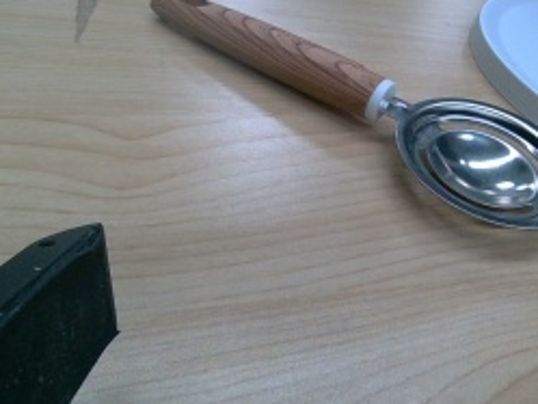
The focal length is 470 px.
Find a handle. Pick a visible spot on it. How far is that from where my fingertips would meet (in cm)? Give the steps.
Where the fingertips would meet: pixel (336, 264), depth ≈ 11.4 cm
Handle: pixel (288, 57), depth ≈ 19.3 cm
Forward = object depth - fingertip depth = 19.3 - 11.4 = 7.9 cm
Right of the fingertips ≈ -1.3 cm
Down from the fingertips ≈ -8.0 cm
Distance = √(forward² + right² + down²) = √(7.9² + (-1.3)² + (-8.0)²) = 11.3 cm
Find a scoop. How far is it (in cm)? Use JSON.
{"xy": [489, 163], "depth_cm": 17.6}
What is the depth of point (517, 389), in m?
0.130
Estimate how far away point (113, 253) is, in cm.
13.4
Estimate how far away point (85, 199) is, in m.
0.145
